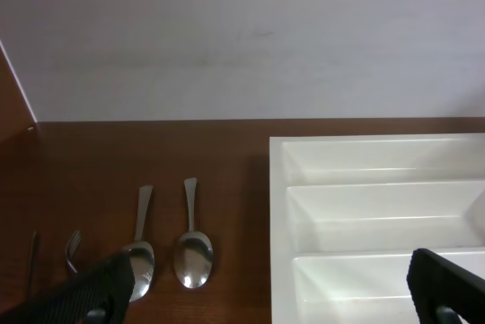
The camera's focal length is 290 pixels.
What is the current distance between the fingertips and the spoon at <193, 247>, in metres? Roughly is fine. Return JSON.
Answer:
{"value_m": 0.23}
